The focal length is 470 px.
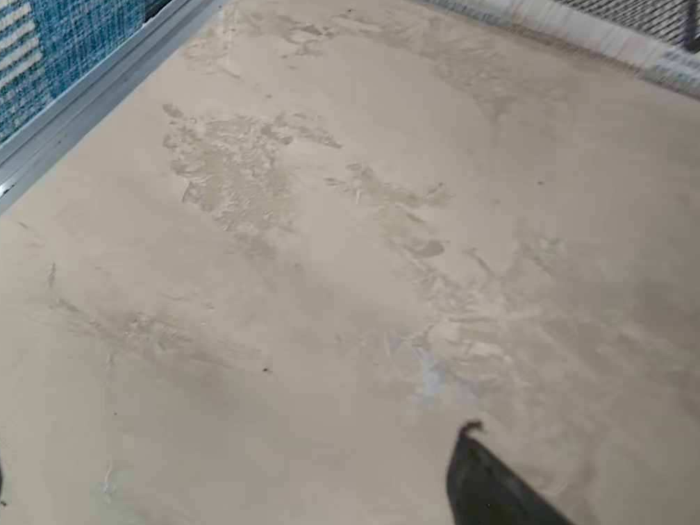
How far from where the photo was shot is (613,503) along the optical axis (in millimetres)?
271

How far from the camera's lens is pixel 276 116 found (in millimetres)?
342

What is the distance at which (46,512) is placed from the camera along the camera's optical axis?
187 mm

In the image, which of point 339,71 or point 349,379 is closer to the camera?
point 349,379

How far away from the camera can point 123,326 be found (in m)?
0.233

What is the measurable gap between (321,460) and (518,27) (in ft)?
1.445

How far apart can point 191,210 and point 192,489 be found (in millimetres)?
146

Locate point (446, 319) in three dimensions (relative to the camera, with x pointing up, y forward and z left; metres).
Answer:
(-0.028, 0.296, -0.049)

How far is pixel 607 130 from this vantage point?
17.11 inches

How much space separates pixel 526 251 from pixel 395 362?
4.90 inches

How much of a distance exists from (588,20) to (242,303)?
0.438m

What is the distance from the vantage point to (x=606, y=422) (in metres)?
0.293

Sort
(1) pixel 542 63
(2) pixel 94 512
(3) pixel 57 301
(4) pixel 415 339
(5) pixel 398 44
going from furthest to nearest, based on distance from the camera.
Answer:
(1) pixel 542 63 → (5) pixel 398 44 → (4) pixel 415 339 → (3) pixel 57 301 → (2) pixel 94 512

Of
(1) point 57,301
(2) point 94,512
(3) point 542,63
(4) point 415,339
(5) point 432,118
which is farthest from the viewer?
(3) point 542,63

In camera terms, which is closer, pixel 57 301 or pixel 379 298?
pixel 57 301

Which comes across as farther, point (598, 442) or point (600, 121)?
point (600, 121)

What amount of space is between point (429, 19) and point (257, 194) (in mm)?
274

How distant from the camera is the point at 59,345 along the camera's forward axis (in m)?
0.217

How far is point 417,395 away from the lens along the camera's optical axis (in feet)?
0.878

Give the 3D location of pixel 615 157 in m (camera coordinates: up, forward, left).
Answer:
(0.079, 0.418, -0.193)

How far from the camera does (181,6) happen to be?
0.437 metres

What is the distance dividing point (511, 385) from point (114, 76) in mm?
354

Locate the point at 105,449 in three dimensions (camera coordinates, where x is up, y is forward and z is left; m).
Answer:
(-0.082, 0.205, 0.113)
